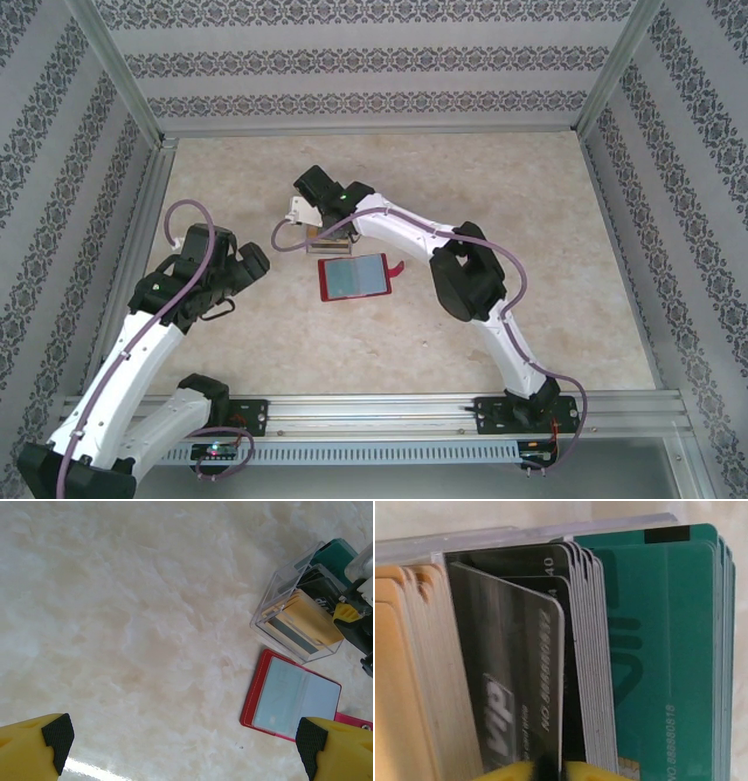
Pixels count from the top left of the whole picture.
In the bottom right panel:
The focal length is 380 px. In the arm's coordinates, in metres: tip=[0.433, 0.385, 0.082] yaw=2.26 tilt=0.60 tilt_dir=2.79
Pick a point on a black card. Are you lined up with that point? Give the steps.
Black card: pixel (515, 672)
Where the gripper would land if lowered straight down: (551, 779)
Offset right in the picture ≈ -0.007 m
Offset up in the picture ≈ 0.026 m
Picture right, in the arm's axes = (cos(yaw), sin(yaw)) = (cos(2.26), sin(2.26)) = (-0.636, 0.772)
Picture up, in the arm's axes = (-sin(yaw), cos(yaw)) = (-0.772, -0.636)
Move = offset right · picture right + offset up · picture up = -0.007 · (-0.636, 0.772) + 0.026 · (-0.772, -0.636) = (-0.016, -0.022) m
New position = tip + move = (0.433, 0.385) + (-0.016, -0.022) = (0.417, 0.363) m
Length of the move = √((-0.016)² + (-0.022)²) = 0.027 m
Lined up (within 0.02 m)? 0.027 ≥ 0.02, so no
